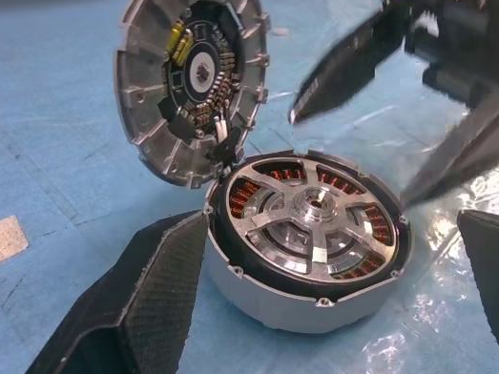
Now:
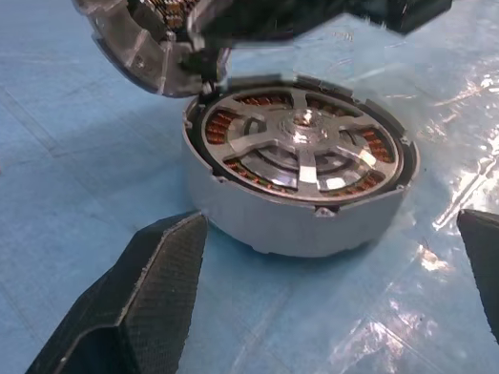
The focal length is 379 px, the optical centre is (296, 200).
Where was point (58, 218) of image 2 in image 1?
[79, 289]
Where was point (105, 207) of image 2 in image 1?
hidden
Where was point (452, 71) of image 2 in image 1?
[444, 110]
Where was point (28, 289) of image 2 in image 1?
hidden
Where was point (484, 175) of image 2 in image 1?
hidden
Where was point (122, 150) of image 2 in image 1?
[133, 216]
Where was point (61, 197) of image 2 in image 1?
[81, 268]
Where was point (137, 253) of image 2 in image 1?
on the gripper
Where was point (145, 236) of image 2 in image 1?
on the gripper
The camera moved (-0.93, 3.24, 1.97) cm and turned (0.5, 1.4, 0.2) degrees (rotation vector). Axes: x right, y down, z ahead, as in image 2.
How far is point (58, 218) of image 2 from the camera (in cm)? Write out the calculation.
Match in image 1: (79, 289)
Lens distortion: small
Without the rotation = (79, 289) rotated by (-0.5, -1.4, -0.2) degrees = (66, 295)
Disparity in y = 295 - 218 = 77 px
Pixels from centre = 295 - 200 = 95 px
Depth = (focal length * move down - pixels from centre * move ahead) / disparity = (379 * 3.24 - 95 * 1.97) / 77 = (1227.96 - 187.15) / 77 = 1040.81 / 77 = 13.5 cm
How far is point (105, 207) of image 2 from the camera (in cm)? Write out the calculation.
Match in image 1: hidden, so can't triangulate
Depth ~ 14.0 cm
